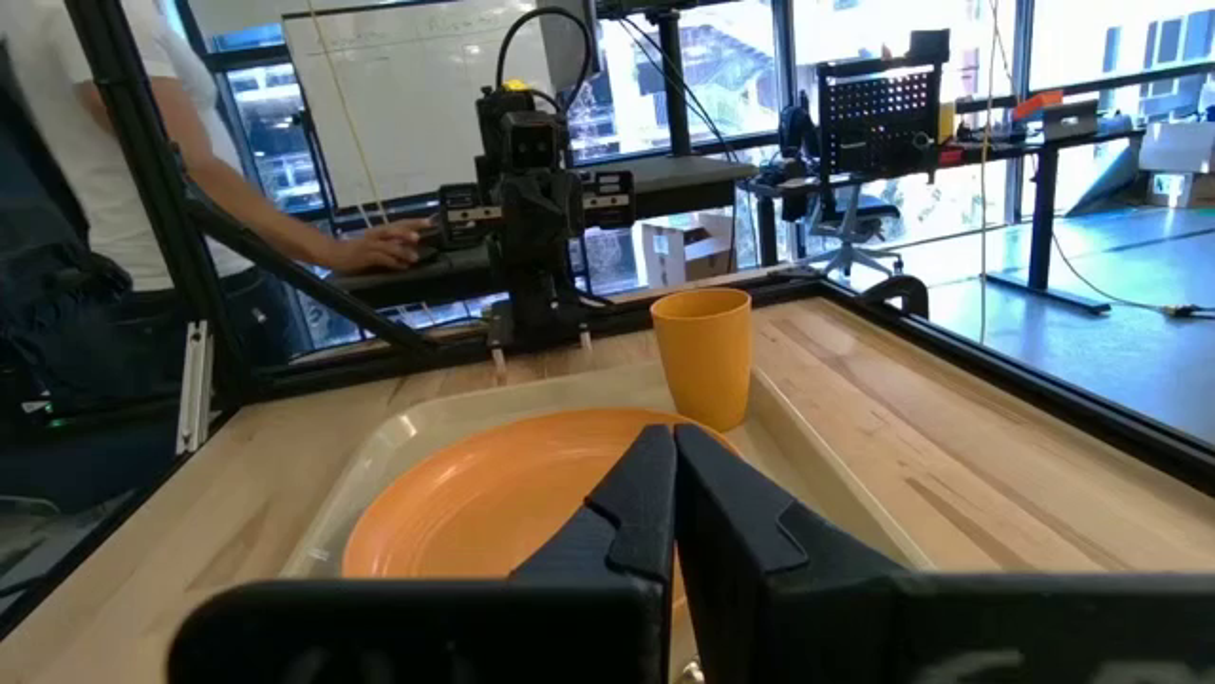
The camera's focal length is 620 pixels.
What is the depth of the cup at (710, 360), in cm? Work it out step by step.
Physical size ~ 6.9 cm
Endpoints: (663, 360), (750, 360)
Apparent size = 750 - 663 = 87 px
Depth = focal length * physical size / apparent size = 620 * 6.9 / 87 = 49.2 cm
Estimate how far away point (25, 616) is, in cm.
40.5
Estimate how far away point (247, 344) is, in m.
0.741
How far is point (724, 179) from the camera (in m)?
1.103
